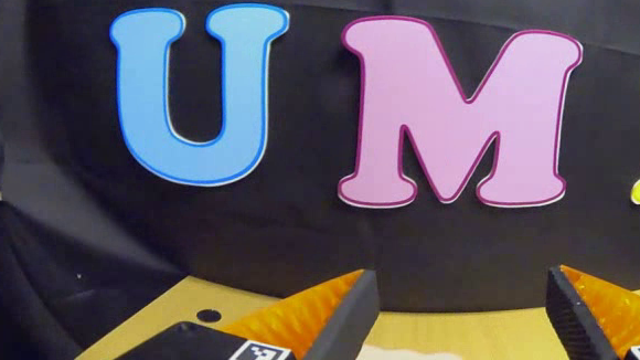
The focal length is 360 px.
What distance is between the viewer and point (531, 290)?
1.712 ft

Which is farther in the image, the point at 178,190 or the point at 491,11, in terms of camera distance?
the point at 178,190

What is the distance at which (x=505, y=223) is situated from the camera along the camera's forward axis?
0.479 metres

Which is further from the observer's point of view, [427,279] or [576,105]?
[427,279]

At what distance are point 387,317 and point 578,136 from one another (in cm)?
49.2

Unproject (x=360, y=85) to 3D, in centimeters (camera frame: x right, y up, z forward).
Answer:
(5.1, 14.3, 45.8)

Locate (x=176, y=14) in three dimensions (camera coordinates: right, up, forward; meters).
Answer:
(-0.252, 0.259, 0.471)

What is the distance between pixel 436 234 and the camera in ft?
1.670

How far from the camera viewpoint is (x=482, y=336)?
52.5 cm

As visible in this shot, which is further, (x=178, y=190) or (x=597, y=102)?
(x=178, y=190)

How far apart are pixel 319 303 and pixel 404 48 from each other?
0.406 m

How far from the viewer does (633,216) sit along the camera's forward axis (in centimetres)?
42.9

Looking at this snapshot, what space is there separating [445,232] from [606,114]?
0.329 m

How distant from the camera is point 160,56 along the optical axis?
0.488 metres

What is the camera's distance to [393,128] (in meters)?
0.463

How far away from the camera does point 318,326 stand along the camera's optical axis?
0.352 feet

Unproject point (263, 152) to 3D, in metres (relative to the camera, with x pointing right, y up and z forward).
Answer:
(-0.085, 0.041, 0.518)

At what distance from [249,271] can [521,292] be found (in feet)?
1.562

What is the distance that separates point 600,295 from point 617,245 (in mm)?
562

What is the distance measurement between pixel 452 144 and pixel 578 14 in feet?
1.005

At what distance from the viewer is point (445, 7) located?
0.404 m
